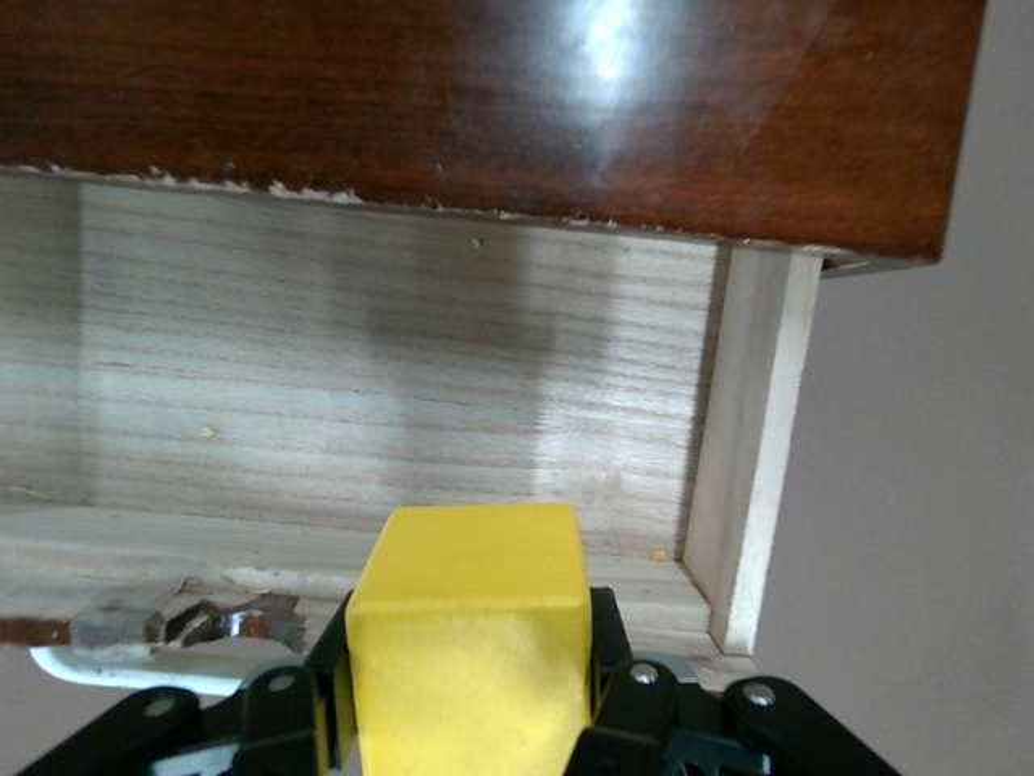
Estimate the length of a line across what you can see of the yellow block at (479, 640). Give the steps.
Physical size ≈ 4.8 cm
Edges: (348, 640), (590, 640)
Size in the image = 590 - 348 = 242 px
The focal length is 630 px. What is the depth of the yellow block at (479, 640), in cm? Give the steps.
Depth = focal length · physical size / size in the image = 630 · 4.8 / 242 = 12.5 cm
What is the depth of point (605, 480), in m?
0.24
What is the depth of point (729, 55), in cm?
14.2
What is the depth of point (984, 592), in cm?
37.9
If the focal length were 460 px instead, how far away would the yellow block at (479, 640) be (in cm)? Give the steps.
Depth = focal length · physical size / size in the image = 460 · 4.8 / 242 = 9.1 cm
